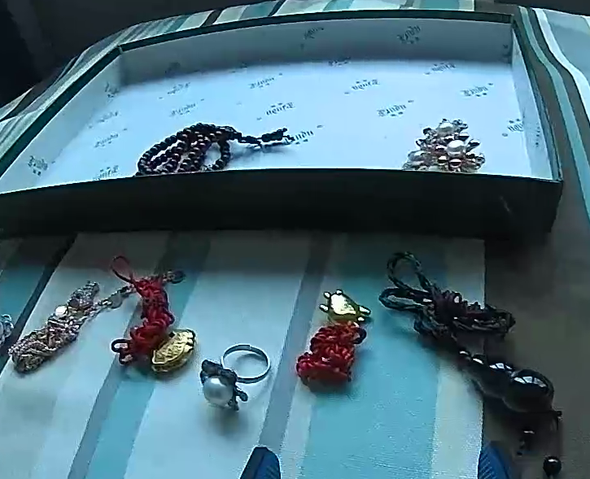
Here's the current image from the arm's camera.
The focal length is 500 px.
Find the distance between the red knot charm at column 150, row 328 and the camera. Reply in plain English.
The distance from the camera to the red knot charm at column 150, row 328 is 19.4 centimeters.
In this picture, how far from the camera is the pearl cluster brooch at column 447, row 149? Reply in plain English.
The pearl cluster brooch at column 447, row 149 lies at roughly 22.8 centimeters from the camera.
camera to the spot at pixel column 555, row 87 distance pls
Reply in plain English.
The range from the camera to the spot at pixel column 555, row 87 is 30.1 centimeters.
